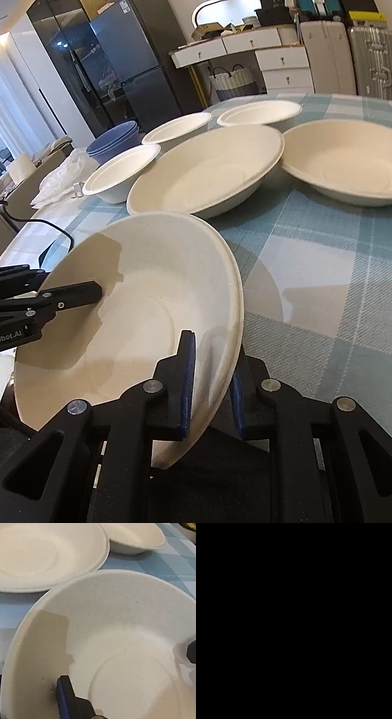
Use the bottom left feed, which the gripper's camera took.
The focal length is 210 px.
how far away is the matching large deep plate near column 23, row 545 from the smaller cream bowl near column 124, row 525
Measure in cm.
About 26.8 centimeters.
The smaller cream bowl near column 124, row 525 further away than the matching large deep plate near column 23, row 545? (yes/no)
Yes.
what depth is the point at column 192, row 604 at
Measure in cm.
About 19.2 centimeters.
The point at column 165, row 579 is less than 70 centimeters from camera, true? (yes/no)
Yes.
